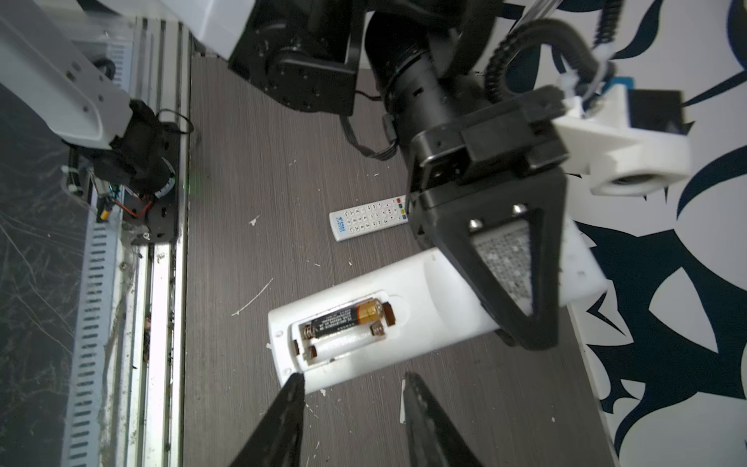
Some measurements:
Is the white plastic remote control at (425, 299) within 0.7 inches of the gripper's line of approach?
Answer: No
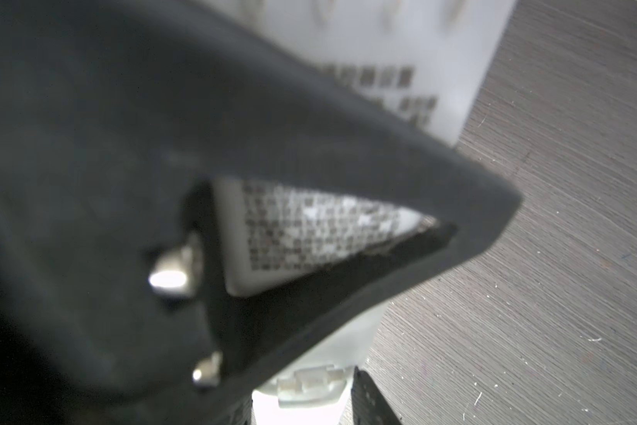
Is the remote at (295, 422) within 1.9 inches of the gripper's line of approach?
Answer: Yes
